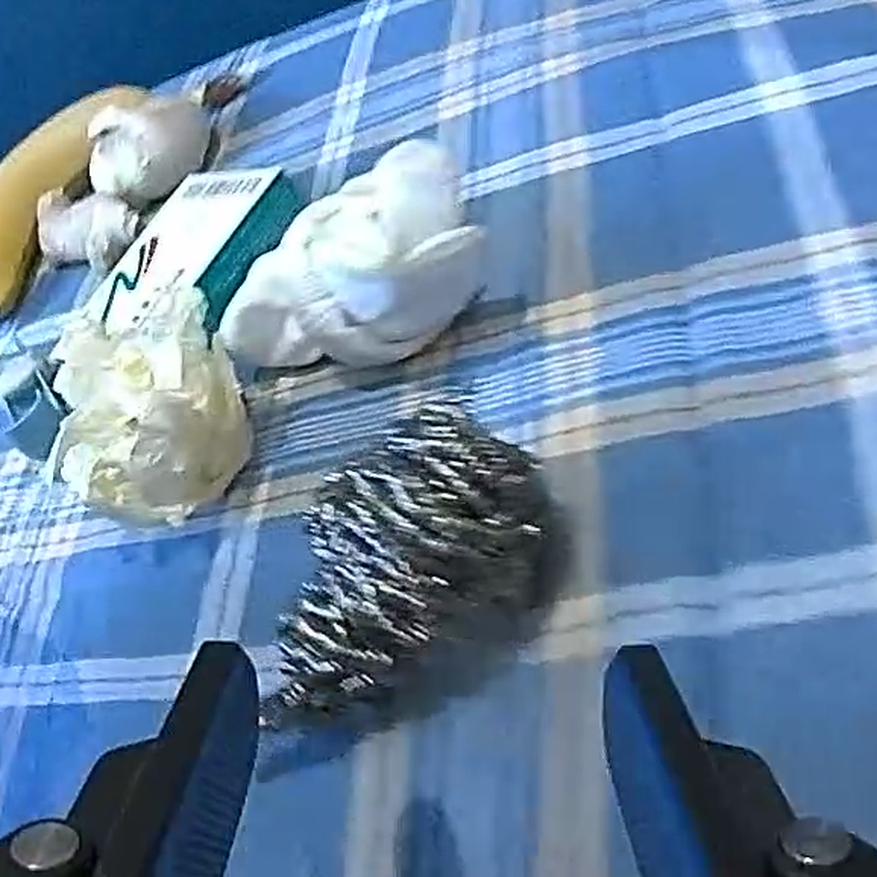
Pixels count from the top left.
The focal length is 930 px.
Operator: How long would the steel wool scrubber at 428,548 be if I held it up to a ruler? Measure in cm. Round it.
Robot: Approximately 6 cm.
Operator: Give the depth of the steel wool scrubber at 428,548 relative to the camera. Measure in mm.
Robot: Approximately 169 mm.
